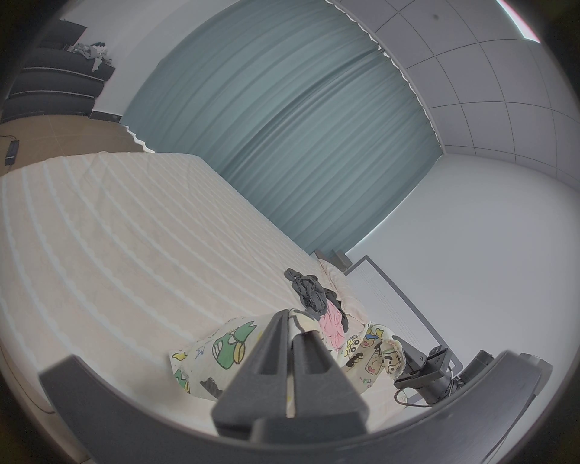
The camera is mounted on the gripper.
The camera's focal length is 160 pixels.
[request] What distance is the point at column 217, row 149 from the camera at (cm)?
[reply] Roughly 138.7 centimetres from the viewpoint.
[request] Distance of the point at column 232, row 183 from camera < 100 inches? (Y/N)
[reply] Y
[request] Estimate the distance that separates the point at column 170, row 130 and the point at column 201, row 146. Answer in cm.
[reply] Around 42.8 centimetres.
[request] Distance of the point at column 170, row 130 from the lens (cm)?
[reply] About 122.3 centimetres.
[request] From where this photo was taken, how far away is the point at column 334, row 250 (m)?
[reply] Maybe 2.043 metres.
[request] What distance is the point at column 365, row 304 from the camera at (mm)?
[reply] That's 1351 millimetres.
